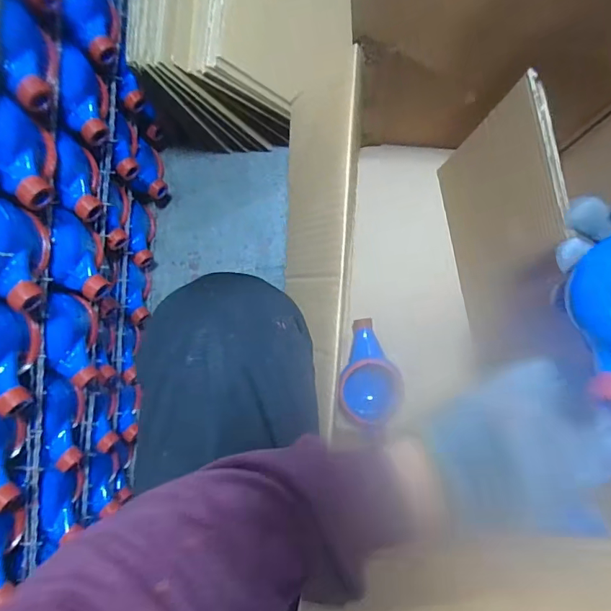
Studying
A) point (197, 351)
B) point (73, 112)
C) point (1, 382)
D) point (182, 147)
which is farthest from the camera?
point (182, 147)

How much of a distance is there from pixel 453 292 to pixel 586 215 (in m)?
0.334

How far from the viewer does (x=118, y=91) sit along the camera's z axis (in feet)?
1.687

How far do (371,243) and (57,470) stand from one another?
1.498 ft

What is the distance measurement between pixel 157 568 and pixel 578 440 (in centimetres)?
27.2

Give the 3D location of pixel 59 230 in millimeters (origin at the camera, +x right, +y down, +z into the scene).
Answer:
(-232, -71, 433)

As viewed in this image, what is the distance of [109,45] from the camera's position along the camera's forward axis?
1.483 ft

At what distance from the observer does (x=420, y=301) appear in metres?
0.629

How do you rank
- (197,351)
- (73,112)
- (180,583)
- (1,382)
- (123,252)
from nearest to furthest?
(180,583) → (197,351) → (1,382) → (73,112) → (123,252)

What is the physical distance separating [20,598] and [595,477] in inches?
12.99

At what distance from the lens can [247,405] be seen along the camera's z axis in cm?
33.1

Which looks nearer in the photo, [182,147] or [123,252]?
[123,252]

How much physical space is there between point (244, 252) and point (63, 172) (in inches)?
10.78

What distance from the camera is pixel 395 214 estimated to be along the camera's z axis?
2.067 feet

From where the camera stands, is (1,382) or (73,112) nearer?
(1,382)

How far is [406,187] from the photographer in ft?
2.052

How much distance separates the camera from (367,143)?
0.620 metres

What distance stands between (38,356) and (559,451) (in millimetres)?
434

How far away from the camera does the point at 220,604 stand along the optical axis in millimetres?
219

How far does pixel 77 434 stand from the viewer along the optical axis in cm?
49.8

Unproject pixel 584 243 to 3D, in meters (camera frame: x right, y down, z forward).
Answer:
(0.175, -0.039, 0.287)

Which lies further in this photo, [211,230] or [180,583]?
[211,230]

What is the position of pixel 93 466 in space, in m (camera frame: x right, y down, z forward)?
(-0.245, 0.186, 0.530)
